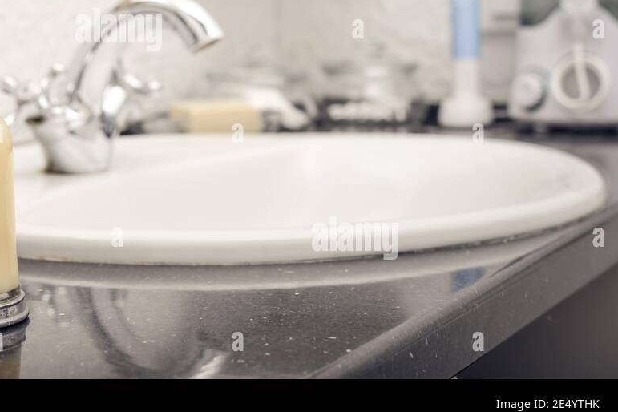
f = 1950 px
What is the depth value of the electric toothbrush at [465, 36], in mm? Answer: About 1716 mm
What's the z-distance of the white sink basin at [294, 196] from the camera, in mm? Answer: About 1477 mm
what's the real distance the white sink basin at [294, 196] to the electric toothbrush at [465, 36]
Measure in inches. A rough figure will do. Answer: About 13 in
